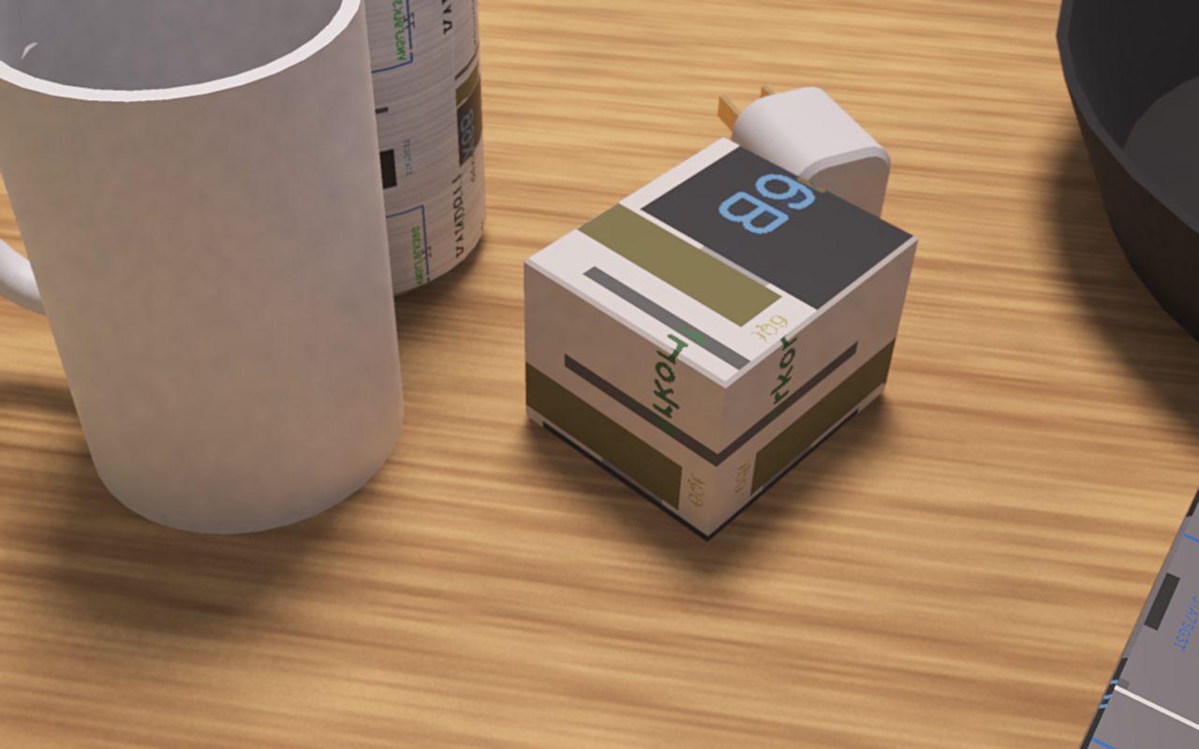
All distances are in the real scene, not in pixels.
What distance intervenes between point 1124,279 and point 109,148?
0.830 ft

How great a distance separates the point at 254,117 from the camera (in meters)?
0.231

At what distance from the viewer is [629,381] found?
28.4 cm

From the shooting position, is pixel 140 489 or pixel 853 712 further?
pixel 140 489

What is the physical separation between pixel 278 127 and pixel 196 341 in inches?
1.79

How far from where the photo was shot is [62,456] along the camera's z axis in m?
0.308

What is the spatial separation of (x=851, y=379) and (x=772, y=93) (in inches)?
3.88

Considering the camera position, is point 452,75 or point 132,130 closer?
point 132,130

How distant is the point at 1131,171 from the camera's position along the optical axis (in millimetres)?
318

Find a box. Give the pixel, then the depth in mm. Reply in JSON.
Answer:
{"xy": [713, 330], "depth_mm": 274}

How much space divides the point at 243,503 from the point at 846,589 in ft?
0.406

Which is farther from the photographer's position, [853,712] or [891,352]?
[891,352]

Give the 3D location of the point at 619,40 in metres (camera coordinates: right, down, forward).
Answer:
(0.006, -0.105, 0.444)

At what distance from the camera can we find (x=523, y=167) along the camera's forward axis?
1.286 feet

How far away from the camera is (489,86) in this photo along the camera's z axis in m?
0.422

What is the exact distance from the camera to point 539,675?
0.269m

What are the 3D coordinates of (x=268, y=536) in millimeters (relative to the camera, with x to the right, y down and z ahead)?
(-69, 34, 293)

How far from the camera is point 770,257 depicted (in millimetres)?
291
